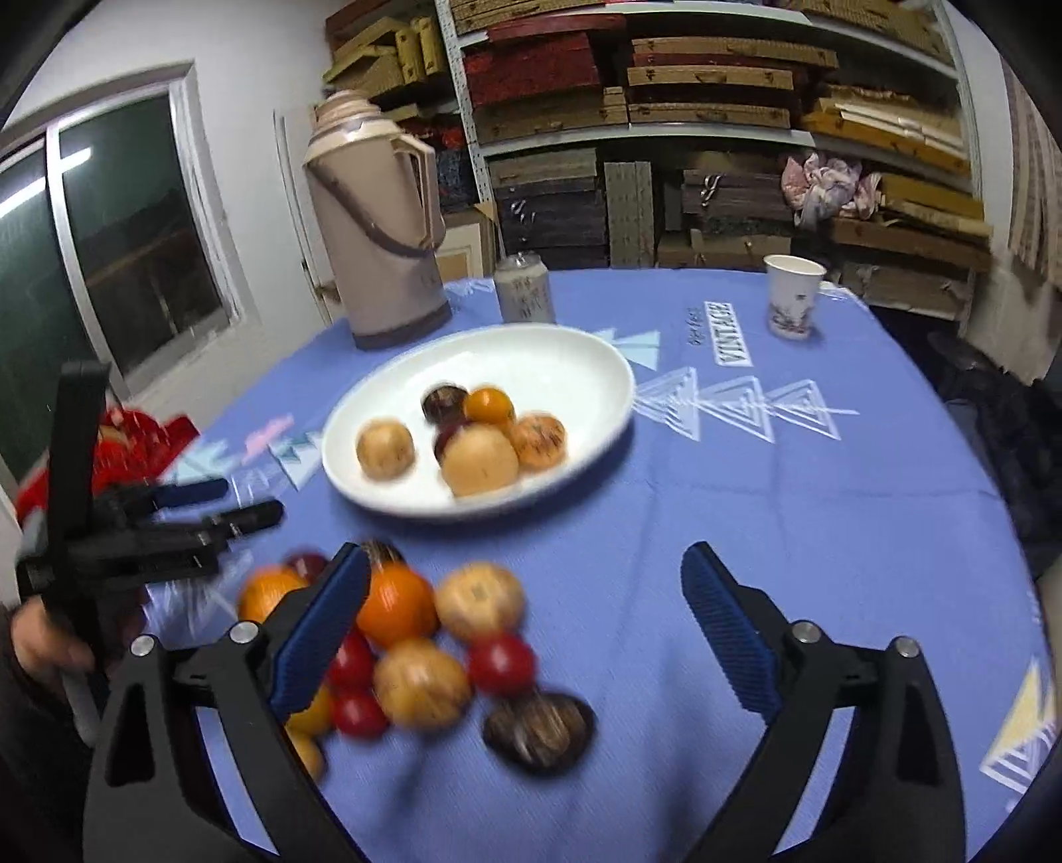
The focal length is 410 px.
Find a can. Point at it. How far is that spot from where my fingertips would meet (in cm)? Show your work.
Where the fingertips would meet: pixel (527, 549), depth ≈ 12.9 cm
Can: pixel (525, 289), depth ≈ 44.1 cm
Forward = object depth − fingertip depth = 44.1 − 12.9 = 31.2 cm
Right of the fingertips ≈ 0.0 cm
Down from the fingertips ≈ -20.3 cm
Total distance = √(forward² + right² + down²) = √(31.2² + 0.0² + (-20.3)²) = 37.2 cm
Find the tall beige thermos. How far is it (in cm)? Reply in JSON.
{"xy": [385, 239], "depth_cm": 43.9}
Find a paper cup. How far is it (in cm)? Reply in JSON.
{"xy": [792, 296], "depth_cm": 35.0}
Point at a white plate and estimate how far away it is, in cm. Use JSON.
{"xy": [585, 359], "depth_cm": 36.2}
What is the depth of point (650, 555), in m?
0.217
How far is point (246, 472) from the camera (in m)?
0.358
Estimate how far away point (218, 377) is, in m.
1.113
